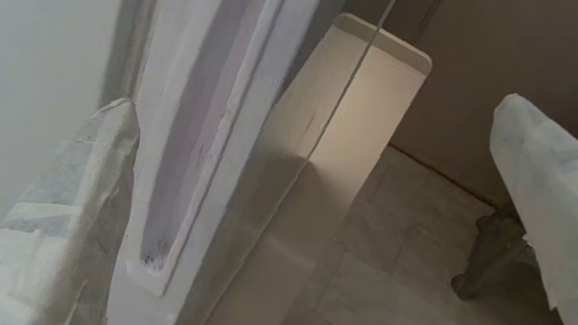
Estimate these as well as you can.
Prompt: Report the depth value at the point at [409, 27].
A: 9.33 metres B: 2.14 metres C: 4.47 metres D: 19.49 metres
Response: B

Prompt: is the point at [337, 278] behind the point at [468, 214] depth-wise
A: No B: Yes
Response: A

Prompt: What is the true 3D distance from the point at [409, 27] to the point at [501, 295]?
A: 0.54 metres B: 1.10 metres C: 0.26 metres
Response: B

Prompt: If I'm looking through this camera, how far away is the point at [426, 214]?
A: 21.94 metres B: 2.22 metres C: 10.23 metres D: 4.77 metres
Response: B

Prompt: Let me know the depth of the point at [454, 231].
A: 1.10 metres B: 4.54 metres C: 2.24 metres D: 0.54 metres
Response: C

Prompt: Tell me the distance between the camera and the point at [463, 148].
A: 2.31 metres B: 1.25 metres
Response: A

